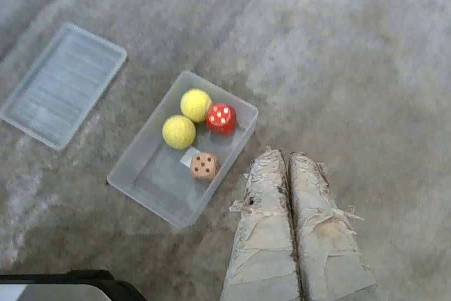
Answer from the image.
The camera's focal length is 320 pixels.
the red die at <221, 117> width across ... 6.1 cm
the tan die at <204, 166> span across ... 5.3 cm
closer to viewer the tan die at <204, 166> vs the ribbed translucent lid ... the tan die
